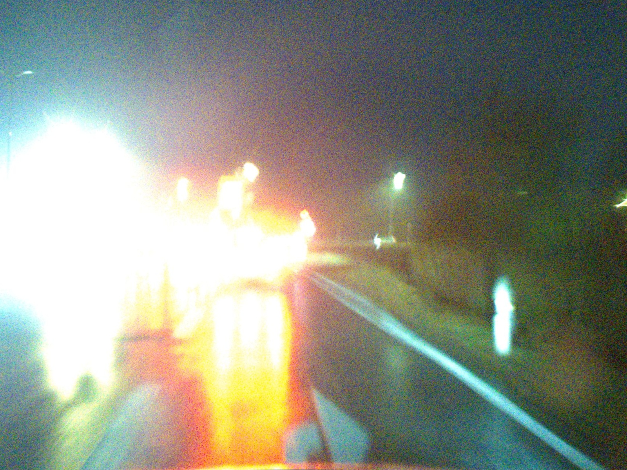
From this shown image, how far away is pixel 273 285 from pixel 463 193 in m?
6.05

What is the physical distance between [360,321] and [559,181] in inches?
314

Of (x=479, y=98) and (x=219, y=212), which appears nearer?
(x=479, y=98)

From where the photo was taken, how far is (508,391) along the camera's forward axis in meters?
6.12

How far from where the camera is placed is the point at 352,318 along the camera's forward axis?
1110 cm

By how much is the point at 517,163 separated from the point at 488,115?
15.5 ft

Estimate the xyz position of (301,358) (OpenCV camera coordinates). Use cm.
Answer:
(-14, 139, 746)

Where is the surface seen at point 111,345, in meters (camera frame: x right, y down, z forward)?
(-2.62, 1.37, 8.18)

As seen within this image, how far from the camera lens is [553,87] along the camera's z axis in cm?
1850

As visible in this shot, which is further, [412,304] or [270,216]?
[270,216]

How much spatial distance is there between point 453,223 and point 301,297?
664 centimetres

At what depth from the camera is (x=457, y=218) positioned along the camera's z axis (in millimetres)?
18708

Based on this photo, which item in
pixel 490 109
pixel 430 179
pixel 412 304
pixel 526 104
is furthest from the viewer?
pixel 430 179

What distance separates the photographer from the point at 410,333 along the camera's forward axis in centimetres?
948

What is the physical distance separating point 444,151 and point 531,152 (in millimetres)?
6359

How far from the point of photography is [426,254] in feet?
67.4

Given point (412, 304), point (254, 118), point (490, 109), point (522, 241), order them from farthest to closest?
point (254, 118), point (490, 109), point (412, 304), point (522, 241)

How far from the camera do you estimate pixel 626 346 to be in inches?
375

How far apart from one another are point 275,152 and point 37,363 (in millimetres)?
61243

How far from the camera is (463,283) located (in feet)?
54.7

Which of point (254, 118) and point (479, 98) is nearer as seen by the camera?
point (479, 98)

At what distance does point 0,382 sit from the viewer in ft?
20.2

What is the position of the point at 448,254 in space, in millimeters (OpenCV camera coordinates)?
(4022, 556, 18894)
